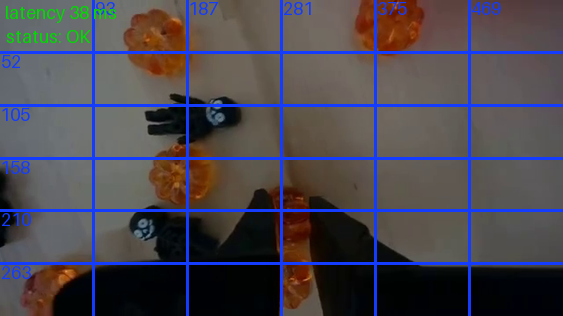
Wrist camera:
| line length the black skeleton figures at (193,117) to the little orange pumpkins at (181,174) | 0.022 m |
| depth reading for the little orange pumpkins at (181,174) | 0.110 m |
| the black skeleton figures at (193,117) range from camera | 0.106 m |
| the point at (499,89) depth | 0.109 m |
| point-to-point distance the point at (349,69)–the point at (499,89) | 0.058 m |
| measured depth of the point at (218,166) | 0.116 m |
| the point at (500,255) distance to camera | 0.115 m |
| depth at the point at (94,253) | 0.122 m |
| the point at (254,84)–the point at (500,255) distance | 0.121 m |
